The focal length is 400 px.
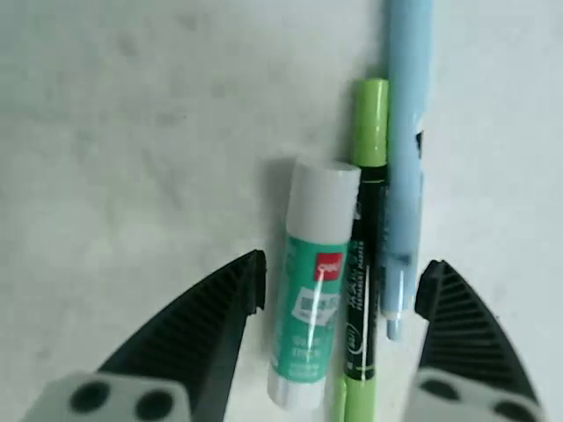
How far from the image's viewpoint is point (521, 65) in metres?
0.138

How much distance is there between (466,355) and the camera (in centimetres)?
8.7

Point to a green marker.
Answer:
(365,265)

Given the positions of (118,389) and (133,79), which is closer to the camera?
(118,389)

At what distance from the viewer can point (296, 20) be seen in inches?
5.05

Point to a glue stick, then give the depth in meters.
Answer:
(312,291), 0.137 meters

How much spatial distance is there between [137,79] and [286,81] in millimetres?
48

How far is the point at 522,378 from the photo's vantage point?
8.0 centimetres

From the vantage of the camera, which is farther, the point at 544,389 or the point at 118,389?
the point at 544,389

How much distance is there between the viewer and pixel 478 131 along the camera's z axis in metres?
0.144

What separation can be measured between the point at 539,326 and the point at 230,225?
0.442ft

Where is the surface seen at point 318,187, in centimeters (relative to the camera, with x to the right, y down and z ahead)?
(0.9, -0.8, 12.8)

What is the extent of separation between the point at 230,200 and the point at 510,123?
0.105 meters

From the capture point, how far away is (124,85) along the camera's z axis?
129 mm

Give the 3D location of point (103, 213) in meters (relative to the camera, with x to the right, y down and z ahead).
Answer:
(-0.065, 0.001, 0.139)

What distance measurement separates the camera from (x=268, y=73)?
0.132 m

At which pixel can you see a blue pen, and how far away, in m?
(406, 133), 0.135 m

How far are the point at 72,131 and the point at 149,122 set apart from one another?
0.026m

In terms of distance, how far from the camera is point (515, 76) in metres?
0.140

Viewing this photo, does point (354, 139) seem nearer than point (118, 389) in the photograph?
No
